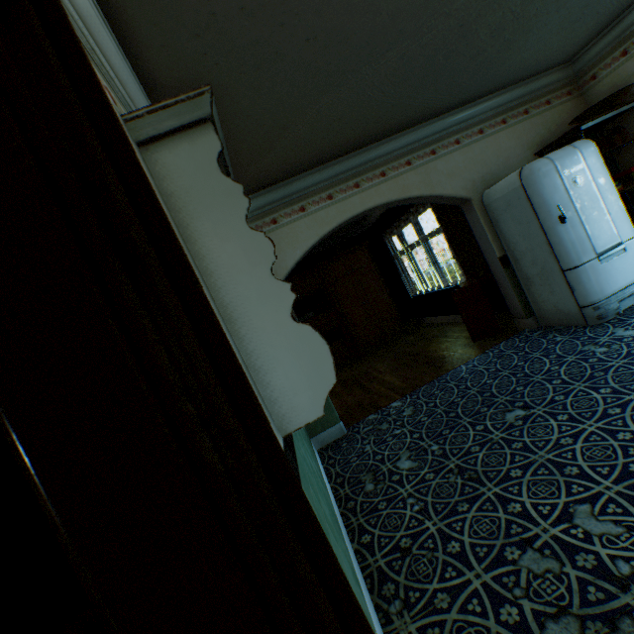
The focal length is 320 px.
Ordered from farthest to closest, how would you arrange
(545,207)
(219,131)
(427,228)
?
(427,228)
(545,207)
(219,131)

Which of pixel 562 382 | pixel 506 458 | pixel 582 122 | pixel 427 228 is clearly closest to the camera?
pixel 506 458

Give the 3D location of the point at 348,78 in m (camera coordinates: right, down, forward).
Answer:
(0.26, -1.98, 2.64)

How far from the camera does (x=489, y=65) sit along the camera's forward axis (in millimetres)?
3578

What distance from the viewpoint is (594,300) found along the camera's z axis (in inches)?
145

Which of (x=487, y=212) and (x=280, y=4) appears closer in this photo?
(x=280, y=4)

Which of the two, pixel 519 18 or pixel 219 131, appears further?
pixel 519 18

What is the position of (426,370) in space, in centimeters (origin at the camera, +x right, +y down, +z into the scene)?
(168, 83, 487)

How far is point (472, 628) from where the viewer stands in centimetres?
143

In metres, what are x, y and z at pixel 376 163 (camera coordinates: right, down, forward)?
(0.80, -2.05, 4.25)

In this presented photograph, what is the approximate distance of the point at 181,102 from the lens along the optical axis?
4.66 ft

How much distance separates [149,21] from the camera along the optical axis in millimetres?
1534

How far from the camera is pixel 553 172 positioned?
3.65 metres

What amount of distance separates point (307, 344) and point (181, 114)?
120 cm

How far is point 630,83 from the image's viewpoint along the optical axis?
13.8 ft

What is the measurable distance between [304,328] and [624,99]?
5.52m

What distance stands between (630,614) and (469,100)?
5.10 meters

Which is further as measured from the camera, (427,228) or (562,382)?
(427,228)

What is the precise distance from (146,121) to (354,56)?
184cm

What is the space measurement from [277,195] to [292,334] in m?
2.99

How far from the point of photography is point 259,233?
1.51 metres

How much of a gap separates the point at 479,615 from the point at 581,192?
4.29 m

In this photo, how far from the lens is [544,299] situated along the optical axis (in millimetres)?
4188
